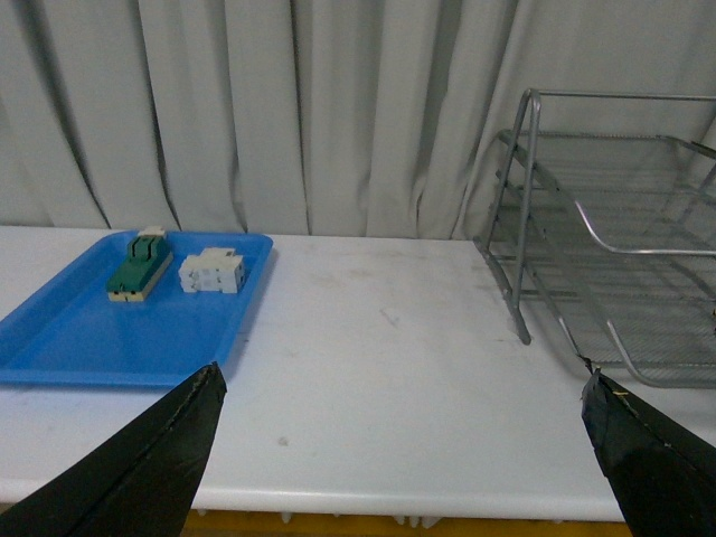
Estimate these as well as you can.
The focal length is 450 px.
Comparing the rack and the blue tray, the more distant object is the rack.
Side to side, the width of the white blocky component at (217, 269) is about 85mm.
